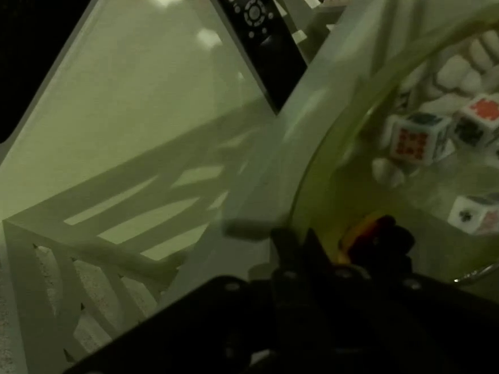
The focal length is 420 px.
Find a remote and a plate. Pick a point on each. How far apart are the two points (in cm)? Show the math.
Remote: at (262, 45), depth ≈ 45.6 cm
Plate: at (337, 187), depth ≈ 16.6 cm
Difference across the image ≈ 16.9 cm
Depth difference = 45.6 − 16.6 = 29.0 cm
Straight-line distance = √(difference across the image² + depth difference²) = √(16.9² + 29.0²) = 33.6 cm
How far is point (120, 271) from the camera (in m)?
0.492
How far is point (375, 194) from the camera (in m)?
0.172
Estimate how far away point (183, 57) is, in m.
0.450
